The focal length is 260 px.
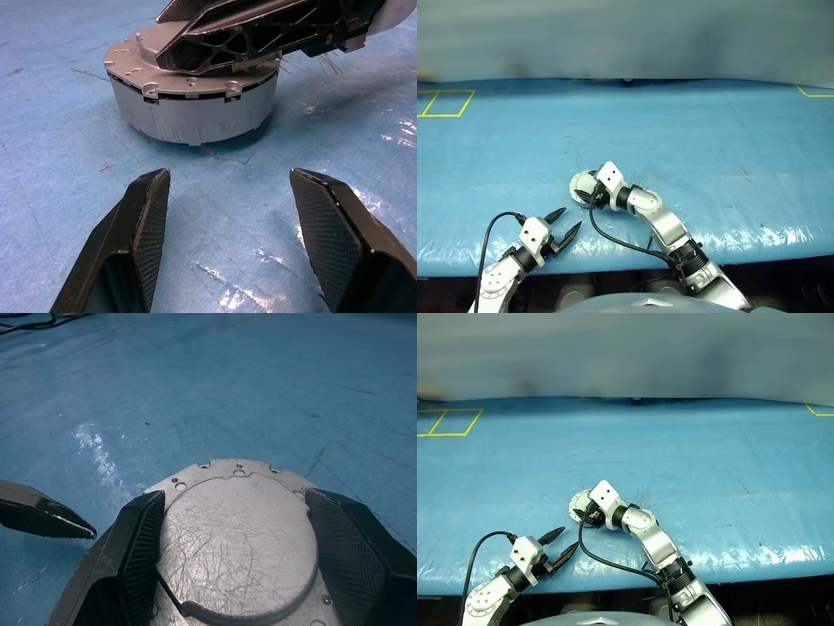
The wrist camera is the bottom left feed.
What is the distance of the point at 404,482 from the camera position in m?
0.158

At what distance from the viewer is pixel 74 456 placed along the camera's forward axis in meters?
0.211

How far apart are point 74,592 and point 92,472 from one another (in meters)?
0.146

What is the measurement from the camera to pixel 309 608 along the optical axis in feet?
0.255

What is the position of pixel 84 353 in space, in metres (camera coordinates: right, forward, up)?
(-0.195, 0.410, 0.191)

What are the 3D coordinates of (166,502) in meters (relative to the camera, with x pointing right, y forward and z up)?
(-0.016, 0.109, -0.013)

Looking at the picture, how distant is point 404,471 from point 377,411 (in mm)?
74

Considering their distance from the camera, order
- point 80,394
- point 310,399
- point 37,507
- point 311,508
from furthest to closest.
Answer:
1. point 80,394
2. point 310,399
3. point 37,507
4. point 311,508

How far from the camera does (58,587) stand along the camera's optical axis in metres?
0.130

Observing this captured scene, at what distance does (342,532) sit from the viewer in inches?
3.03

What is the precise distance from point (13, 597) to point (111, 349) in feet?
1.278

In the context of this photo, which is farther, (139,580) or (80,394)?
(80,394)

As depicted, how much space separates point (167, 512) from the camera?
0.104 metres

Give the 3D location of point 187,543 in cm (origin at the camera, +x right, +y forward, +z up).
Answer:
(-0.6, 9.1, -2.6)

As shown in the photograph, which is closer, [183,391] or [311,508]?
[311,508]

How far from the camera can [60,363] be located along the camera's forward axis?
0.387 m

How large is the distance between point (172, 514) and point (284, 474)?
54 millimetres

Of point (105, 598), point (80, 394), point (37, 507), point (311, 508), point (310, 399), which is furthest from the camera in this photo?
point (80, 394)

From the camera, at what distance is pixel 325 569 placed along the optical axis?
8.5 centimetres

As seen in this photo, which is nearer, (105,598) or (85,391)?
(105,598)

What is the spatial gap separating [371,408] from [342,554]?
193mm

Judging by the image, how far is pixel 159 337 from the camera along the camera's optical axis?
430 mm

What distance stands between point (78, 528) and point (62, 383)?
0.932 feet
